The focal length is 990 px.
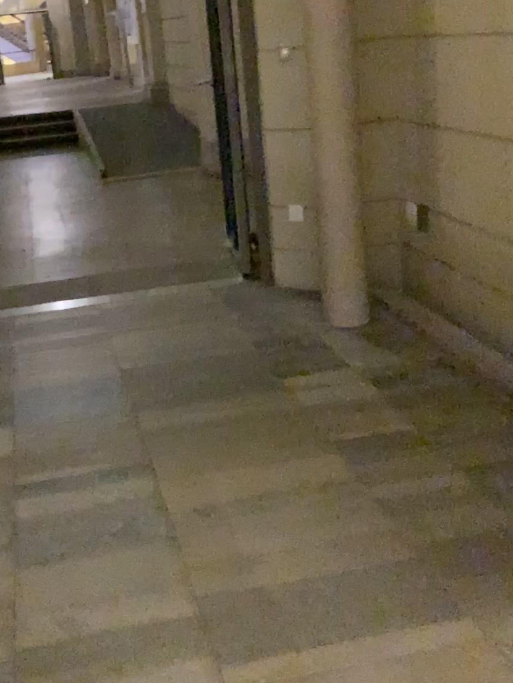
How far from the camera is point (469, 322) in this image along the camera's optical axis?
4.34m

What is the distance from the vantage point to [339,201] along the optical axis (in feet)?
14.2

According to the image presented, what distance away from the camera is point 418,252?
478 centimetres

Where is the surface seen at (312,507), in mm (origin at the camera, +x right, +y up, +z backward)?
(159, -479, -2927)

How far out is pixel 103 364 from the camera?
13.9 feet

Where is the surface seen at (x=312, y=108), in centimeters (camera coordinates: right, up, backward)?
(26, 107, -452)

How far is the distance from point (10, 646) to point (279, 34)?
10.9 ft

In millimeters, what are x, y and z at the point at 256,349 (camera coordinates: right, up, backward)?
(-1, -36, -4285)

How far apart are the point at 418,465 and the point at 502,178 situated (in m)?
1.34

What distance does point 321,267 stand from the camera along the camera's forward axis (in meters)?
4.85

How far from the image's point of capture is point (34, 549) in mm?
2793

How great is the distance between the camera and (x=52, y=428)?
362 centimetres

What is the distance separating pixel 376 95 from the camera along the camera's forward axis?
4690mm

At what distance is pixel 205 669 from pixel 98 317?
2.81 meters

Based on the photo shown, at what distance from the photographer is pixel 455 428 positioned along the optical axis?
3400 mm

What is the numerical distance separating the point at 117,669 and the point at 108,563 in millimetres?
465
